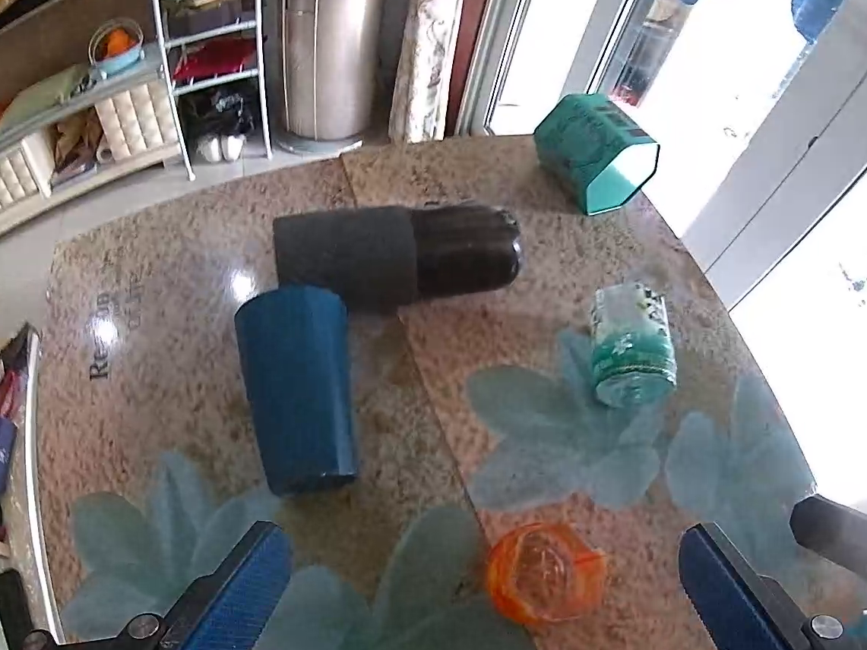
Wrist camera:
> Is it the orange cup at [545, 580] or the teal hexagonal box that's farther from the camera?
The teal hexagonal box.
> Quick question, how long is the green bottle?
97 mm.
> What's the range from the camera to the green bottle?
313 mm.
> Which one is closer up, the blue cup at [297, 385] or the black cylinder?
The blue cup.
